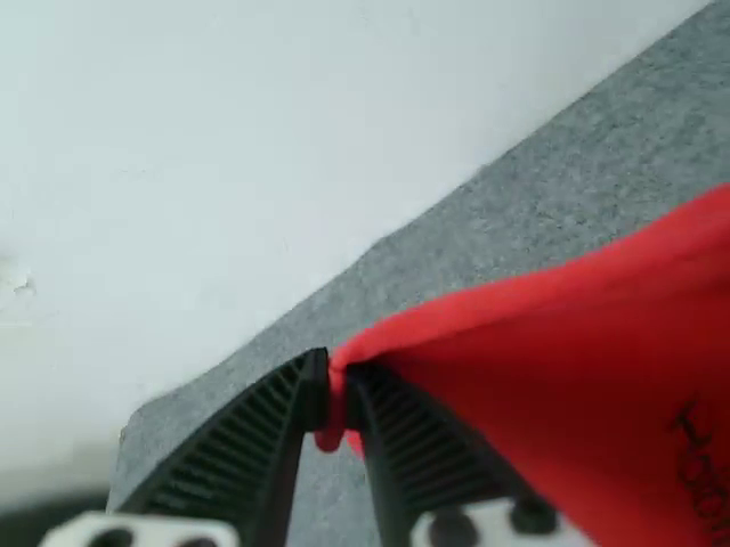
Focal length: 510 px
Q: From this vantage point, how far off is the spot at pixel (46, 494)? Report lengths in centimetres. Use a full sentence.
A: The camera is separated from the spot at pixel (46, 494) by 67.7 cm.
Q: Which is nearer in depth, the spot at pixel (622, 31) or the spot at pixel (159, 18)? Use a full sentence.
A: Of the spot at pixel (622, 31) and the spot at pixel (159, 18), the shallower in depth is the spot at pixel (159, 18).
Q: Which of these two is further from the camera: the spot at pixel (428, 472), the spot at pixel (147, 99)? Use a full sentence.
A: Looking at the spot at pixel (428, 472) and the spot at pixel (147, 99), the one further back is the spot at pixel (147, 99).
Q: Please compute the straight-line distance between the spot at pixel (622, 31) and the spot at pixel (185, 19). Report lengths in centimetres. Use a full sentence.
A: Measured in 3D, the distance from the spot at pixel (622, 31) to the spot at pixel (185, 19) is 31.0 cm.
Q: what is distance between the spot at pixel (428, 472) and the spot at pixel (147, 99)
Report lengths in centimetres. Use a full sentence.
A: Measured point to point, the spot at pixel (428, 472) and the spot at pixel (147, 99) are 34.7 cm apart.
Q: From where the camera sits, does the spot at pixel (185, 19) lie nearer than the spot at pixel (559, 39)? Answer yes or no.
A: Yes.
